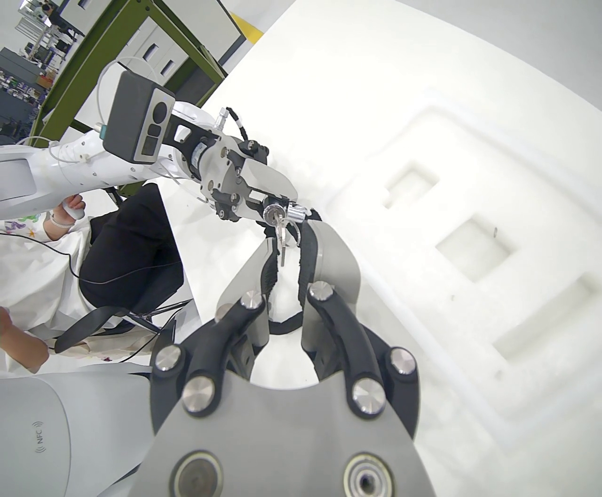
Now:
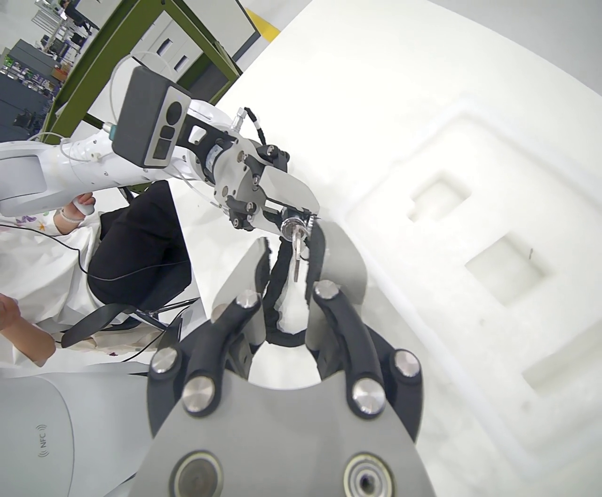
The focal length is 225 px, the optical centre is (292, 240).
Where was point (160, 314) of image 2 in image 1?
[153, 317]
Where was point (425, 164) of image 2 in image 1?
[397, 156]
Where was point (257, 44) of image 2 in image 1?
[243, 48]
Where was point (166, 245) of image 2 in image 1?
[157, 247]
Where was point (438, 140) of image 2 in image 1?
[409, 132]
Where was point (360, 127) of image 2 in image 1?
[339, 124]
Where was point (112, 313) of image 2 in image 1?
[104, 317]
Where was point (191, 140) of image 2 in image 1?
[176, 139]
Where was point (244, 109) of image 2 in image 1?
[226, 109]
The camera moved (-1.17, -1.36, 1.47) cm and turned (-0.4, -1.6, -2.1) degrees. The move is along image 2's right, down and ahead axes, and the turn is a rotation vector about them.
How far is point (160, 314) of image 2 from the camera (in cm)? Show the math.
In image 1: (153, 317)
Lens distortion: small
Corrected for the turn = (153, 317) rotated by (0.4, 1.6, 2.1) degrees = (159, 309)
Shift in y = 309 - 314 = -5 px, too small to triangulate
Estimated depth ≈ 83.9 cm
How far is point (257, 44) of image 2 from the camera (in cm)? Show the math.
In image 1: (243, 48)
Lens distortion: too large to triangulate
Estimated depth ≈ 161.1 cm
